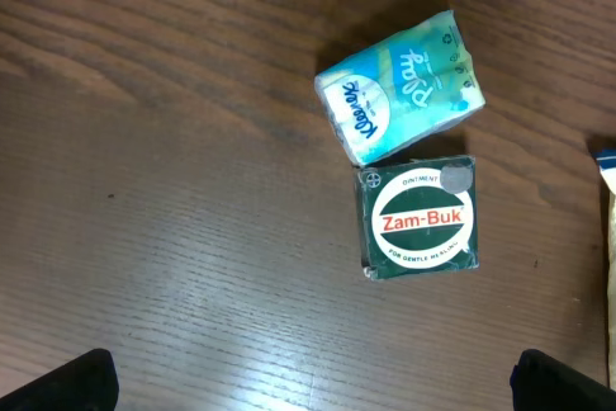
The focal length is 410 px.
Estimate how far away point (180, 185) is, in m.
0.24
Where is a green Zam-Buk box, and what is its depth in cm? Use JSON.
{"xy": [416, 195], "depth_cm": 22.2}
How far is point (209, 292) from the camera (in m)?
0.25
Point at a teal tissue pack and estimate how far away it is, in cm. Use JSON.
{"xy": [399, 93], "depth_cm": 20.2}
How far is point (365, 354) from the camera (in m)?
0.27
